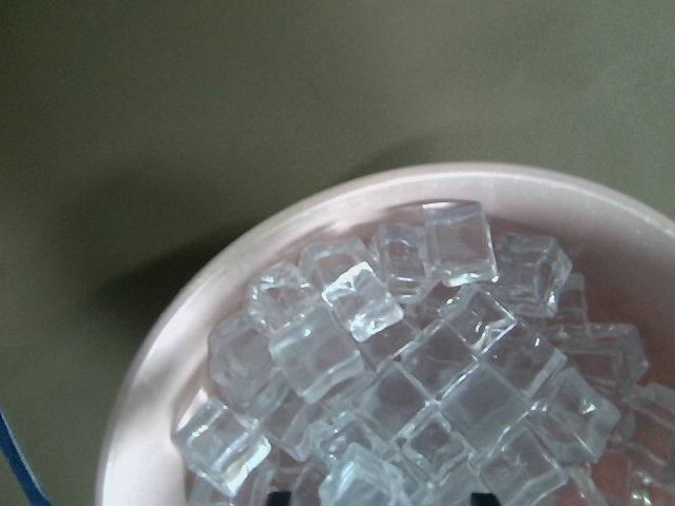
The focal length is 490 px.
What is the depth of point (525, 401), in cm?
17.0
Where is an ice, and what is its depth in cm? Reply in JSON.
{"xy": [456, 227], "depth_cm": 16.5}
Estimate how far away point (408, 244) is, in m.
0.170
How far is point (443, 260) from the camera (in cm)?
16.9
